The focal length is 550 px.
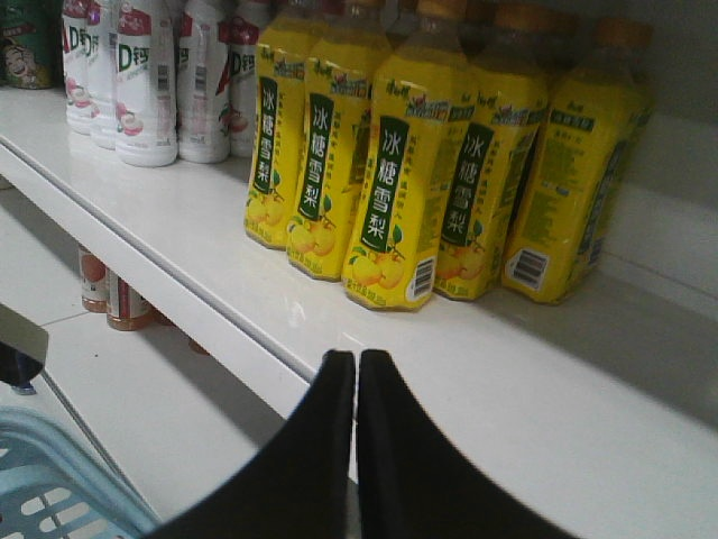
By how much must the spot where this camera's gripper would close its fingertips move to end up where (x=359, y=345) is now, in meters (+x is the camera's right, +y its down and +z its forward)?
(0.001, 0.031, 0.245)

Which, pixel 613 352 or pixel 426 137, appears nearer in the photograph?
pixel 426 137

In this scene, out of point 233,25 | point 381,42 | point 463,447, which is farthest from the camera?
point 233,25

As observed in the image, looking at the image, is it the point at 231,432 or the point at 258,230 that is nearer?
the point at 258,230

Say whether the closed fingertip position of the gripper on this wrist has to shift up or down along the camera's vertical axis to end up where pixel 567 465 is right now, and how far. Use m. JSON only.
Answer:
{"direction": "down", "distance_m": 0.082}

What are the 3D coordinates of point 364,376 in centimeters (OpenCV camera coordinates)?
(0.1, 2.3, 10.2)

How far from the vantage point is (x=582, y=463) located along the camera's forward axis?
300 mm

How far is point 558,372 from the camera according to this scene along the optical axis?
14.72 inches

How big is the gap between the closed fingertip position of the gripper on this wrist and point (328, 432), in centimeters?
3.8

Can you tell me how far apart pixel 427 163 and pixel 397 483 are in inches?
11.83

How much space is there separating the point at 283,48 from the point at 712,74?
339mm

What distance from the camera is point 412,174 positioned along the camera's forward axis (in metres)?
0.357

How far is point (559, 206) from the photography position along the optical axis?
429 millimetres

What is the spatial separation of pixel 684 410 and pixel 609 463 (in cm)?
9.2

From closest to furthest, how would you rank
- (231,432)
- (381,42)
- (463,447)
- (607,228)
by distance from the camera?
(463,447)
(381,42)
(607,228)
(231,432)

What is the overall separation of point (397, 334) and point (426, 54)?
0.184 meters

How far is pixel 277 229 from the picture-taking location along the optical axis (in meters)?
0.461

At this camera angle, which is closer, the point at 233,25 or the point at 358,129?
the point at 358,129

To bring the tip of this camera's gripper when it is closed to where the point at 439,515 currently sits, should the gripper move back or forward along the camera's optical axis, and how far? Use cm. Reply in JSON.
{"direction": "back", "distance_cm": 5.8}

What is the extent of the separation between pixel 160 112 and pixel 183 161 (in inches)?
2.63

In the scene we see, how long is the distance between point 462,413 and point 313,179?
0.198 meters

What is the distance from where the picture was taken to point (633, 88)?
1.348ft

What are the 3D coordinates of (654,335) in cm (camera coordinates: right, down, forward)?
(23.4, 6.5, 44.3)

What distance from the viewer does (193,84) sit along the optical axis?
59.9 centimetres

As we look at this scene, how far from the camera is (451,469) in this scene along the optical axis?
74 mm

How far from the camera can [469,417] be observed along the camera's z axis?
12.54 inches

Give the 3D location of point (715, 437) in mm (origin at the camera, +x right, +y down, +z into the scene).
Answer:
(215, 111, 338)
